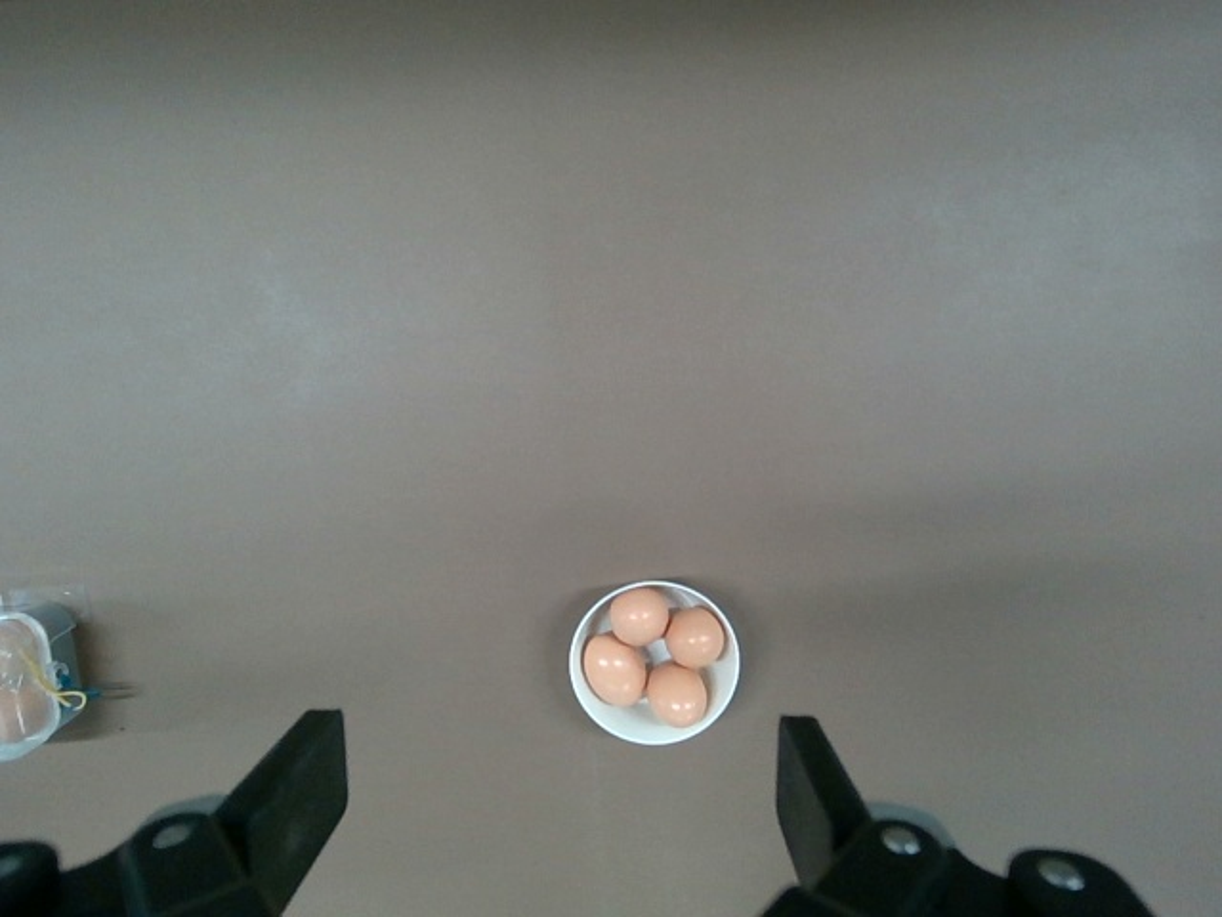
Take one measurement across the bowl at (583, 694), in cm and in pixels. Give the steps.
Actual size ≈ 12.3 cm
Edge pixels: (568, 663), (741, 663)
Size in pixels = 741 - 568 = 173 px
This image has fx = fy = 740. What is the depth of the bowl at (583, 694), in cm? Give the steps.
Depth = focal length * actual size / size in pixels = 740 * 12.3 / 173 = 52.6 cm
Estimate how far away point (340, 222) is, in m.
0.533
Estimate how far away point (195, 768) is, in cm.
57.5
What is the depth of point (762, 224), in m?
0.531
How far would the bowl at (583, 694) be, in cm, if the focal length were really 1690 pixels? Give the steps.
Depth = focal length * actual size / size in pixels = 1690 * 12.3 / 173 = 120.2 cm
